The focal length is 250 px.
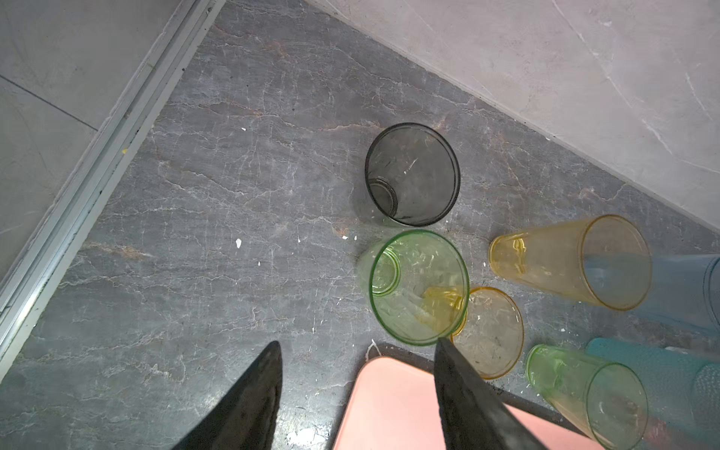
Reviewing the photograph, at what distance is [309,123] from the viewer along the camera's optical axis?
1.119ft

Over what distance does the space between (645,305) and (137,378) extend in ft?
2.34

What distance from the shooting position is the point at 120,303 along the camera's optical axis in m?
0.28

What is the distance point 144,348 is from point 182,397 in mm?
65

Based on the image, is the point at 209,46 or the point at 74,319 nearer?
the point at 74,319

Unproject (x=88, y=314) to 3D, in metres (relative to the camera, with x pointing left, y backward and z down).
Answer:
(0.291, -0.270, 0.101)

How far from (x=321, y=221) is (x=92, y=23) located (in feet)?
1.08

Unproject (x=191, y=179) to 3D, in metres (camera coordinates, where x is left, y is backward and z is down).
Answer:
(0.204, -0.306, -0.039)

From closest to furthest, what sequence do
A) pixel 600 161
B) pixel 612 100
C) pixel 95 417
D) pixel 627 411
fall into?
pixel 95 417 → pixel 627 411 → pixel 612 100 → pixel 600 161

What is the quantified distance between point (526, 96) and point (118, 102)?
23.24 inches

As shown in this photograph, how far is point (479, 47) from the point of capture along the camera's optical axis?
35.1 cm

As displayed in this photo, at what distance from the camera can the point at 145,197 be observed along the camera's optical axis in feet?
0.97

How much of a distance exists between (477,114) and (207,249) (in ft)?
1.37

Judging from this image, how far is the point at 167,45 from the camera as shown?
34.2cm

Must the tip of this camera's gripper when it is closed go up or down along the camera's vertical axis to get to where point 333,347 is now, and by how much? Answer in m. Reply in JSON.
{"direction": "down", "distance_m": 0.103}

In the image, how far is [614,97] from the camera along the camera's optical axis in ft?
1.12

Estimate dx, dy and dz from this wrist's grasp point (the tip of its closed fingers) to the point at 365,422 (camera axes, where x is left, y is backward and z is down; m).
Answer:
(-0.007, -0.209, 0.184)

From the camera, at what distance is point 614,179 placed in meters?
0.43

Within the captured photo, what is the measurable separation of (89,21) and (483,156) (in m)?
0.51

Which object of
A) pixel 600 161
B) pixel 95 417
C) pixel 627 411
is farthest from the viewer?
pixel 600 161

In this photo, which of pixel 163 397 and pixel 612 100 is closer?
pixel 163 397

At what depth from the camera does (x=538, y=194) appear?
396 mm

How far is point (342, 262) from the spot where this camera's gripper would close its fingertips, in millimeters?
233

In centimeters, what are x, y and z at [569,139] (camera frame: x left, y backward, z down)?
(-34.7, -41.8, -11.4)

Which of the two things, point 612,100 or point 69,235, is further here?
point 612,100

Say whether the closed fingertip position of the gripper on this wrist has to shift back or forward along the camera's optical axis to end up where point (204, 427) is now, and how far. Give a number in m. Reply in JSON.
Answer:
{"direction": "back", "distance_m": 0.041}

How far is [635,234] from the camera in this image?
0.806ft
